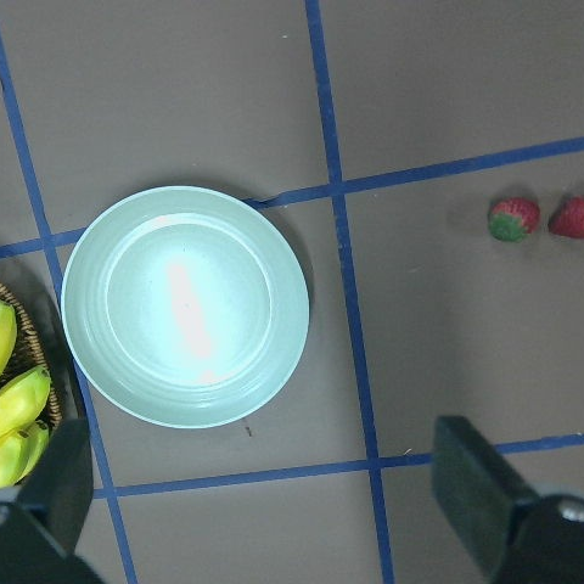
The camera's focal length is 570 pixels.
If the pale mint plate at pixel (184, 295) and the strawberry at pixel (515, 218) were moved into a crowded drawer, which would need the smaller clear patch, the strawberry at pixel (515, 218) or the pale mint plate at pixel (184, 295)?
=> the strawberry
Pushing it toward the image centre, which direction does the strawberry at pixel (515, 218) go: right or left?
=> left
